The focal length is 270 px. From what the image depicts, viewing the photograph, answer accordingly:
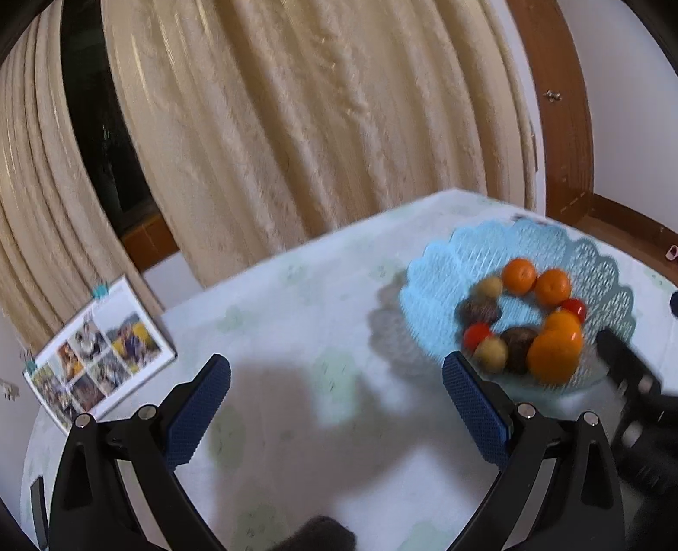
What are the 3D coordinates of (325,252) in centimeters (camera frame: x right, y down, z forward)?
(-2.2, -3.7, 42.6)

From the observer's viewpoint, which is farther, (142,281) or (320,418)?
(142,281)

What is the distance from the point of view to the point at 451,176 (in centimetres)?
72.2

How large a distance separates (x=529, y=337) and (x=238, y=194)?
1.865 ft

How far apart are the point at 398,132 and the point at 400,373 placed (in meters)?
0.694

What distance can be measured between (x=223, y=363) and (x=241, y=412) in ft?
0.521

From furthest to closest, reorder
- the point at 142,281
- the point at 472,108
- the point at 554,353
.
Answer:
the point at 472,108
the point at 142,281
the point at 554,353

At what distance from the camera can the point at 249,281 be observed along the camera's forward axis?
16.10 inches

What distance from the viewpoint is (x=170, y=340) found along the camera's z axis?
0.357m

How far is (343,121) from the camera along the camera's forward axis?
565 millimetres

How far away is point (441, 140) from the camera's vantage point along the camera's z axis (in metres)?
0.655

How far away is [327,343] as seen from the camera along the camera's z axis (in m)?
0.269

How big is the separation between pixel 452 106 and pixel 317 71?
409mm

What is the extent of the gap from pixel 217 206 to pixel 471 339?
589mm

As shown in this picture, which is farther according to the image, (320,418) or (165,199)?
(165,199)

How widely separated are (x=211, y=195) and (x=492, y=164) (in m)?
0.861

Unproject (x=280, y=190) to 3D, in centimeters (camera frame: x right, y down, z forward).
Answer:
(-15.0, -22.0, 65.2)

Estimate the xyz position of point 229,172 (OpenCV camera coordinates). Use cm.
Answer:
(-23.2, -22.1, 50.2)

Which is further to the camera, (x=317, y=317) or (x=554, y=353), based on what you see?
(x=317, y=317)

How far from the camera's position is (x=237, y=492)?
0.486 feet

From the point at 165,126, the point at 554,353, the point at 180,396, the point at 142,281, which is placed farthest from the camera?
the point at 142,281

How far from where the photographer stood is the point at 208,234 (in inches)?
23.45

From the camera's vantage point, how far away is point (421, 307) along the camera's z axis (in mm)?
220
